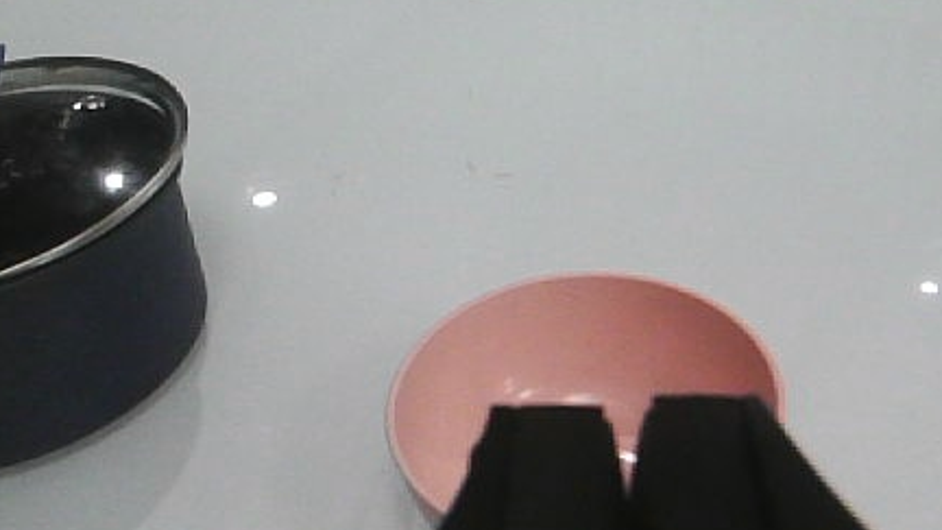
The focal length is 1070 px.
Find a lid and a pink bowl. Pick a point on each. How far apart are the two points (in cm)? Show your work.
Lid: at (77, 147), depth: about 44.9 cm
Pink bowl: at (611, 343), depth: about 42.3 cm
Gap in the image plane: about 23.5 cm
Depth gap = 44.9 - 42.3 = 2.6 cm
Distance = sqrt(gap in the image plane^2 + depth gap^2) = sqrt(23.5^2 + 2.6^2) = 23.6 cm
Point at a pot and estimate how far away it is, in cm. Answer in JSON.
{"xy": [57, 288], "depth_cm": 38.9}
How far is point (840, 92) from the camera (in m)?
0.679
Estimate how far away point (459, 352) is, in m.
0.402
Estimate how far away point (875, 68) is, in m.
0.708
